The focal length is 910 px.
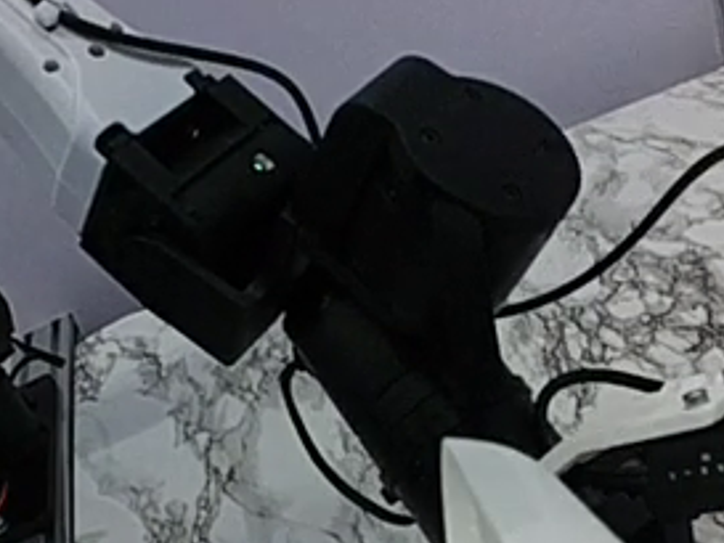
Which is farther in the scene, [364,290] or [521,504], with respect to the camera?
[364,290]

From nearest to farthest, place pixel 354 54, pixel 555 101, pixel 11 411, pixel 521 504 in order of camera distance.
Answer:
pixel 521 504, pixel 11 411, pixel 354 54, pixel 555 101

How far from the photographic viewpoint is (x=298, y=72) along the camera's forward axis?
79.6 cm

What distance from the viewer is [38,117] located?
31.4 cm

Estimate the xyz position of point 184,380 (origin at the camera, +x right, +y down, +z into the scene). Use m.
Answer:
(-0.127, 0.077, 0.642)

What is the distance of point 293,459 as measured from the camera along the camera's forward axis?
51.9 cm

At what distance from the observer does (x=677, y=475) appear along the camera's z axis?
0.226 meters

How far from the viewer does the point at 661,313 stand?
1.728ft

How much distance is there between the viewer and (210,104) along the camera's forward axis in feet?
1.069

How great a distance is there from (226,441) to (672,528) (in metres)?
0.337

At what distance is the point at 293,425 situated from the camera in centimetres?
53.3

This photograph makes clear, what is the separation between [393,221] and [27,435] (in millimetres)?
435

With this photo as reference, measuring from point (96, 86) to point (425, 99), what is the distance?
0.122m

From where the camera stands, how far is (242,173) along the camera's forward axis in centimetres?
31.4

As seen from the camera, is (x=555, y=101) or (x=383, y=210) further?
(x=555, y=101)

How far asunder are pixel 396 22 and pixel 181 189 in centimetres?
55.2

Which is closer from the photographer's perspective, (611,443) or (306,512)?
(611,443)

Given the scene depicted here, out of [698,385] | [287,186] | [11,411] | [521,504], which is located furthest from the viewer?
[11,411]

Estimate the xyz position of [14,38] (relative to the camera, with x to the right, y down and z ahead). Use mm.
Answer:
(-124, -86, 308)

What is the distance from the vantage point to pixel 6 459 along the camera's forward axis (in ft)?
1.912

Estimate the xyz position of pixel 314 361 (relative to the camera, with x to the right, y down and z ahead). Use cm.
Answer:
(-1.6, 3.1, 31.5)

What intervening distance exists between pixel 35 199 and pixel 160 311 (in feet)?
1.645

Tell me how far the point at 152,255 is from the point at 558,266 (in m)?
0.368
